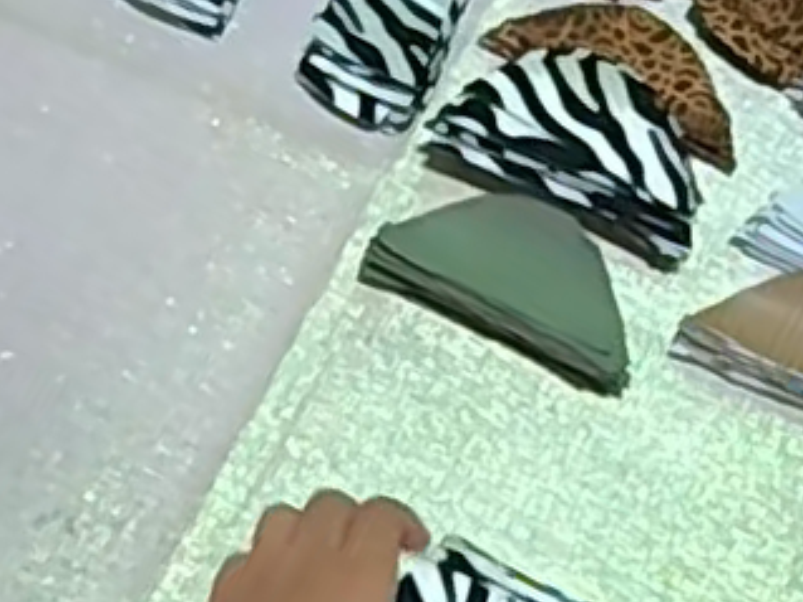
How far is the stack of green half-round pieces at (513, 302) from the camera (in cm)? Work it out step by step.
Edges: (364, 251), (629, 380)
Actual size ≈ 12.9 cm
Size in the image = sqrt((629 - 364)^2 + (380 - 251)^2) = 295 px
Focal length ≈ 1400 px
Depth = focal length * actual size / size in the image = 1400 * 12.9 / 295 = 61.2 cm
